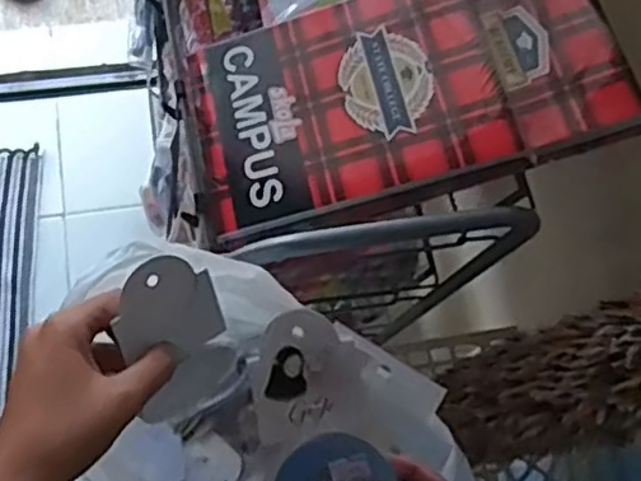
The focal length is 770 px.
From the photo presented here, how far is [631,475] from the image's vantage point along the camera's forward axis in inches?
34.41

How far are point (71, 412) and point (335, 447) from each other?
5.76 inches

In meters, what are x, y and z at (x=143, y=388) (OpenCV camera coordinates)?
(-0.087, 0.071, 0.375)

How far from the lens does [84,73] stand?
138.2 cm

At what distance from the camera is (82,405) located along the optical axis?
1.169 feet

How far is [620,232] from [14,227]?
952 mm

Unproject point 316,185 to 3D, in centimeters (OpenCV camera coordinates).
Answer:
(-0.6, -4.4, 59.7)

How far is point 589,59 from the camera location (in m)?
0.603

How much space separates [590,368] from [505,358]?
95 mm

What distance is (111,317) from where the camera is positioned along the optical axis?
0.389 m

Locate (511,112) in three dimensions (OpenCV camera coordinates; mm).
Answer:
(149, -103, 621)

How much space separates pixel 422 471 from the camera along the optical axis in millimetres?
448

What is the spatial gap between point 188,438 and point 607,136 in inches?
17.91

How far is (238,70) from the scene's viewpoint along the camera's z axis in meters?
0.636

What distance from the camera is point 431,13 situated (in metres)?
0.612

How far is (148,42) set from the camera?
854mm

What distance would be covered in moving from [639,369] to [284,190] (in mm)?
280

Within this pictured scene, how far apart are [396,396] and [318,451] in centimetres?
5.3
